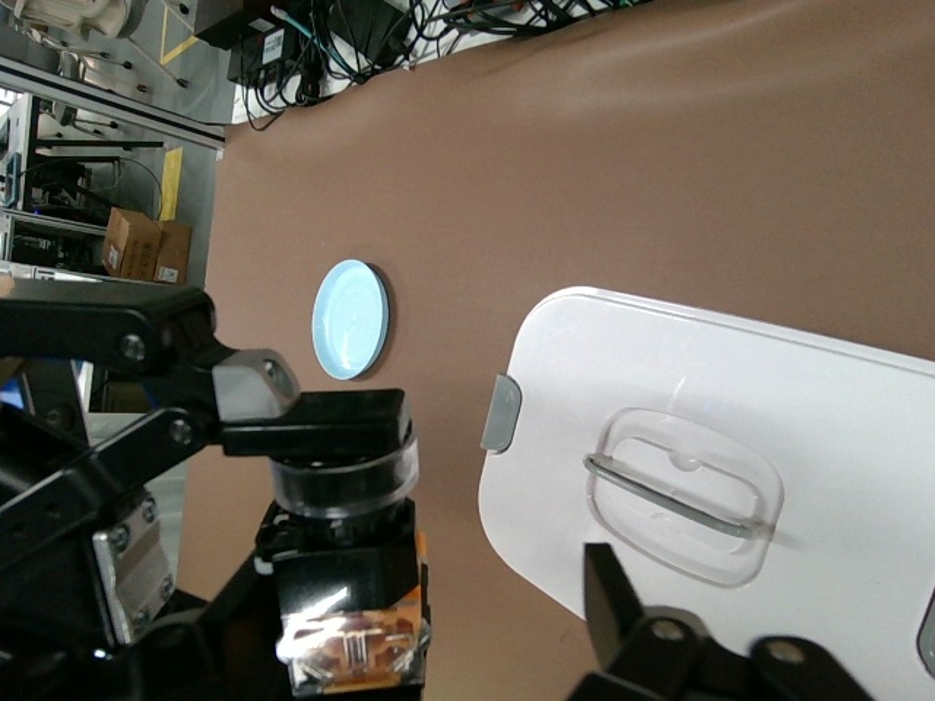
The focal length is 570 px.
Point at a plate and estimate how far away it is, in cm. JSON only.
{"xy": [352, 305], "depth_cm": 88.2}
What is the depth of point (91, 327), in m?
0.12
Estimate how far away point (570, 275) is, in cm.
62.2
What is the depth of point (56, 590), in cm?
13.4
